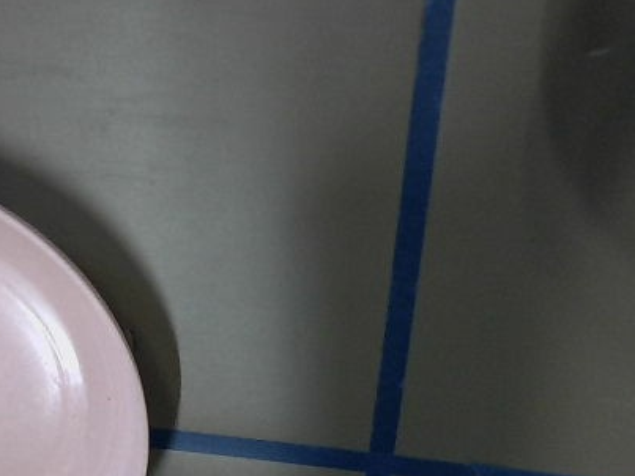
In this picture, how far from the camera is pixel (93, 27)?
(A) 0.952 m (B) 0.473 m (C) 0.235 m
C
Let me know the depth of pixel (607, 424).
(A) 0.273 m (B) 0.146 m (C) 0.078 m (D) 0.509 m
A
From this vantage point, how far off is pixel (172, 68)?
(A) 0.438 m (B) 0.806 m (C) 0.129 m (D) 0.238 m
D
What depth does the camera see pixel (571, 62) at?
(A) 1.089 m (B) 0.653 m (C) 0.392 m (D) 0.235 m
D
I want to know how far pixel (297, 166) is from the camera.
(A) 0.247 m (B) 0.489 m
A
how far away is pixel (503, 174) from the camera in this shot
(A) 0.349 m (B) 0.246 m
B
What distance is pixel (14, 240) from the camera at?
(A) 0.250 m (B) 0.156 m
A
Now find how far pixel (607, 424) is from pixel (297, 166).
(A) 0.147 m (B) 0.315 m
A
